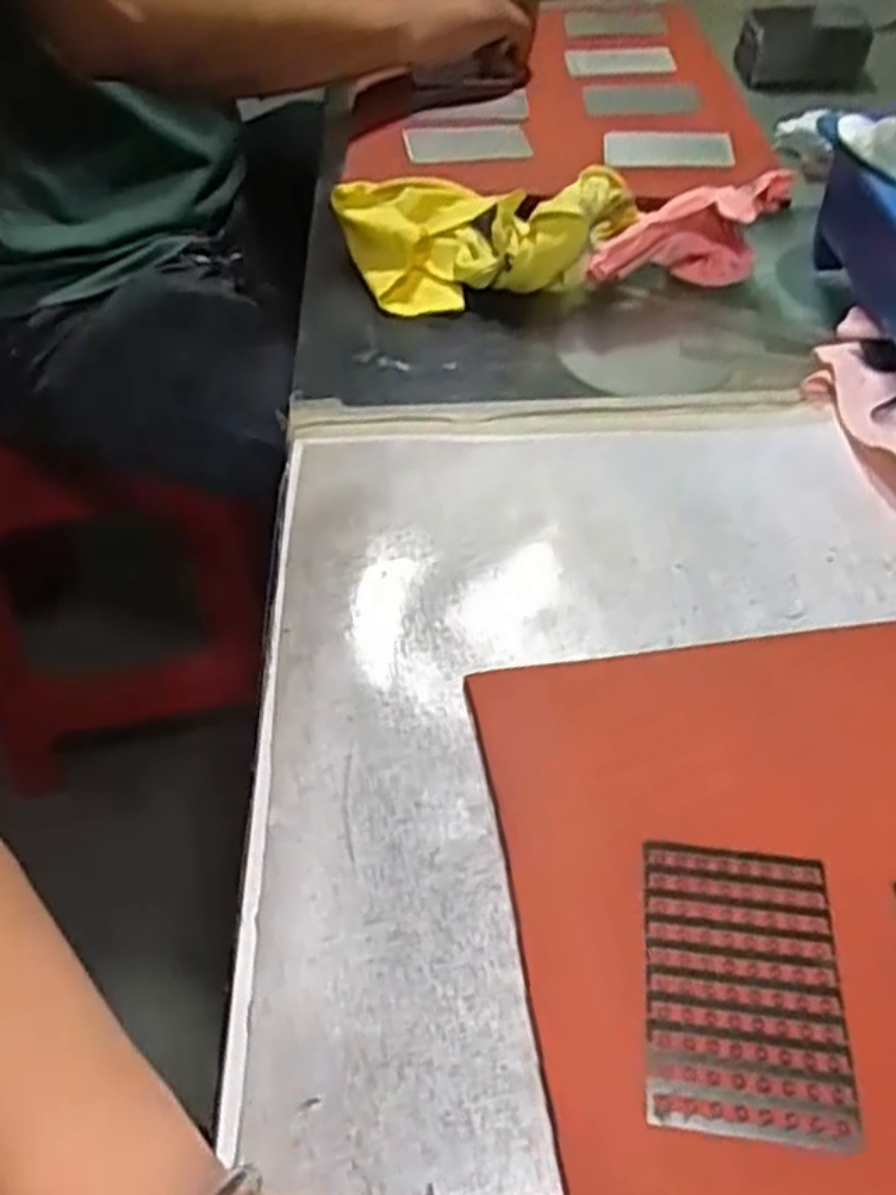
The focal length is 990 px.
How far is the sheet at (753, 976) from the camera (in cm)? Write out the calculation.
Edge pixels: (753, 851), (753, 1139)
Physical span ≈ 8.5 cm
Span in the image = 1139 - 851 = 288 px
Distance from the camera = focal length · physical span / span in the image = 990 · 8.5 / 288 = 29.2 cm
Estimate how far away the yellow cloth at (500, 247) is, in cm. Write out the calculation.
Edge pixels: (344, 238), (638, 216)
Physical span ≈ 16.8 cm
Span in the image = √((638 - 344)² + (238 - 216)²) = 295 px
Distance from the camera = focal length · physical span / span in the image = 990 · 16.8 / 295 = 56.4 cm
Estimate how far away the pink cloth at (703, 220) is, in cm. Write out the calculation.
Edge pixels: (597, 249), (788, 202)
Physical span ≈ 11.0 cm
Span in the image = √((788 - 597)² + (249 - 202)²) = 197 px
Distance from the camera = focal length · physical span / span in the image = 990 · 11.0 / 197 = 55.3 cm
